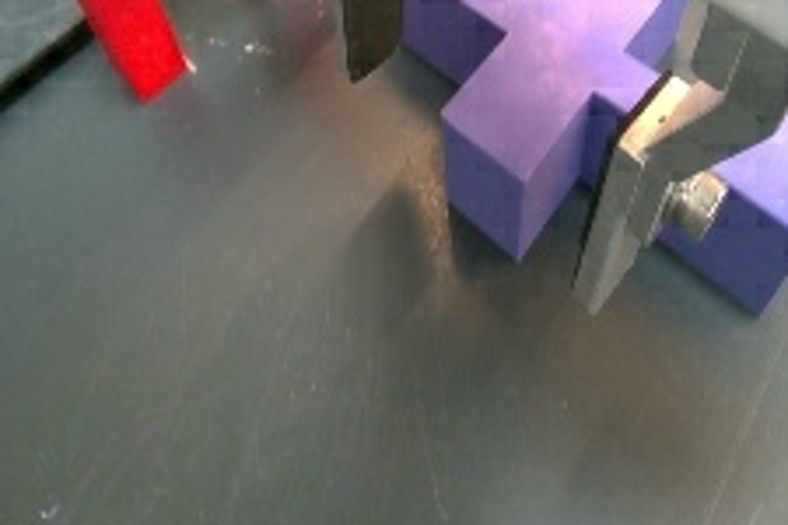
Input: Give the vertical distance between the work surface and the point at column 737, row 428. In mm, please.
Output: 0
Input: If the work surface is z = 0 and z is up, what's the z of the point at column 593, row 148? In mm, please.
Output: 15
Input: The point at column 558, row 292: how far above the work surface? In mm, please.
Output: 0
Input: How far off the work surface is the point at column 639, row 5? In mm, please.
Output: 30
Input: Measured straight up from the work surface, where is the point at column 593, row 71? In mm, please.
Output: 30
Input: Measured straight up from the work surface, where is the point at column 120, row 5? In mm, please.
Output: 30
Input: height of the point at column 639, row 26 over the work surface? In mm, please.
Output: 30
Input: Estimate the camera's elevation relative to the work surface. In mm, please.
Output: 144
